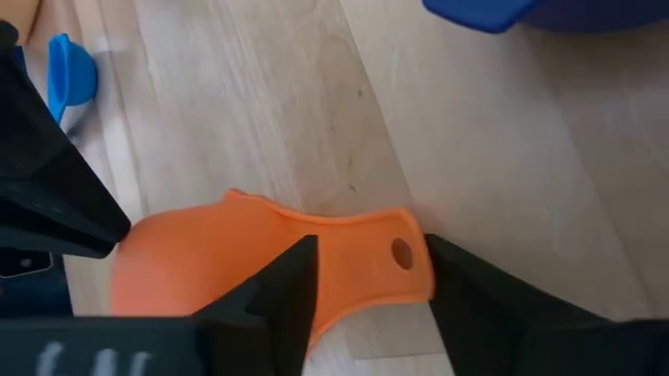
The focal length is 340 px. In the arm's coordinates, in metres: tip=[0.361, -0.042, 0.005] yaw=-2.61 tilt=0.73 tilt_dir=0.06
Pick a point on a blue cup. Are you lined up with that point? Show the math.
Blue cup: pixel (73, 71)
Where the gripper would land if lowered vertically: (370, 247)
Gap right in the image ≈ -0.251 m
Gap up in the image ≈ 0.099 m
Image right, in the arm's axes = (cos(yaw), sin(yaw)) = (cos(-2.61), sin(-2.61)) = (-0.862, -0.507)
Image up, in the arm's axes = (-sin(yaw), cos(yaw)) = (0.507, -0.862)
Move = gap right × image right + gap up × image up = -0.251 × (-0.862, -0.507) + 0.099 × (0.507, -0.862) = (0.267, 0.042) m
Target = tip + move = (0.361, -0.042) + (0.267, 0.042) = (0.628, 0.000) m
Distance to move = √(0.267² + 0.042²) = 0.270 m
Lined up (within 0.02 m)? 0.270 ≥ 0.02, so no
